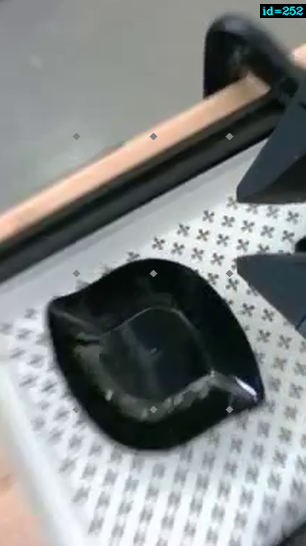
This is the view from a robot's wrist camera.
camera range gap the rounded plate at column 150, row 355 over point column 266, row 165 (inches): 5.4
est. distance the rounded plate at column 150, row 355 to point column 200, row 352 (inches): 0.9
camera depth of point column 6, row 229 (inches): 10.3
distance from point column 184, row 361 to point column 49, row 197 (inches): 4.7
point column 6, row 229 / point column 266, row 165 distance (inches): 7.9
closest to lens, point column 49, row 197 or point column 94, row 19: point column 49, row 197
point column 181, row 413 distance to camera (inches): 8.5
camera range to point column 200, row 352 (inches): 8.7
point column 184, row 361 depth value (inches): 8.7
